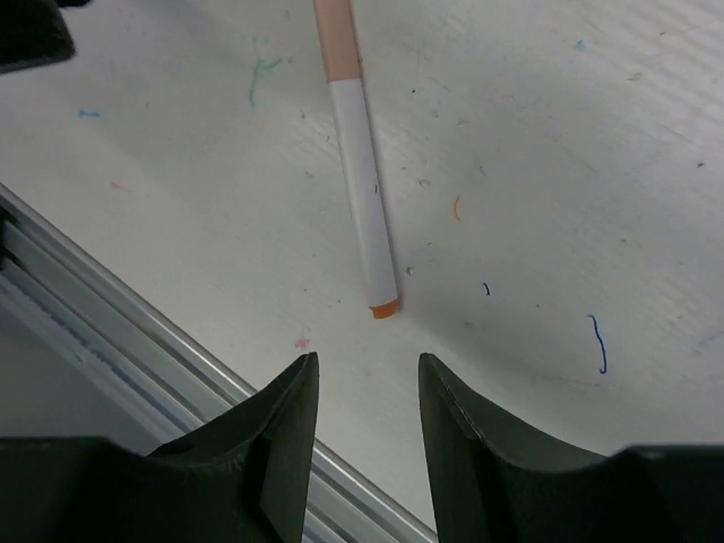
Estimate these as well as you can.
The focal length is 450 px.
### So how far away from us is point <403, 462> in this picture, in centimeters? Answer in a sentence.
From the lens, point <403, 462> is about 21.8 cm away.

### Give me the depth of point <231, 114>. Measure in centimeters. Answer in a sentence.
From the lens, point <231, 114> is about 19.0 cm away.

### So how far away from us is point <322, 326> in this picture, in centimeters? Answer in a sentence.
Seen from the camera, point <322, 326> lies at a depth of 20.9 cm.

### What's the depth of point <428, 385> in this frame, in centimeters? Answer in a sentence.
Point <428, 385> has a depth from the camera of 12.7 cm.

### Estimate the distance between the camera and point <286, 93>. Measure in centimeters. Answer in a sentence.
The camera is separated from point <286, 93> by 17.6 cm.

### How far into the scene is point <625, 164>, counting from the camera, in centimeters? Answer in a sentence.
The picture puts point <625, 164> at a depth of 13.8 cm.

